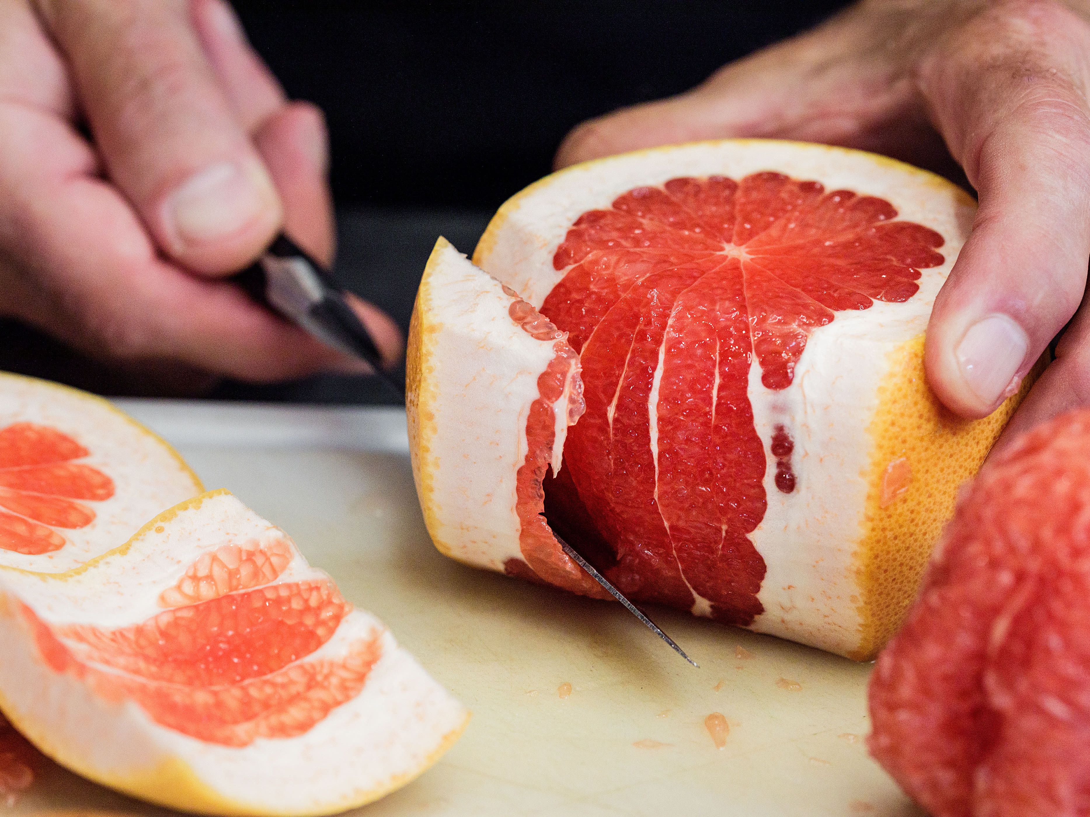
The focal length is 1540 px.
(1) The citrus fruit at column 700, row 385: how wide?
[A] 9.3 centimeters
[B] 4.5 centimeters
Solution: A
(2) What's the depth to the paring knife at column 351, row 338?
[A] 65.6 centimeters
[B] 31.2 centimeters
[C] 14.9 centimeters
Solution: B
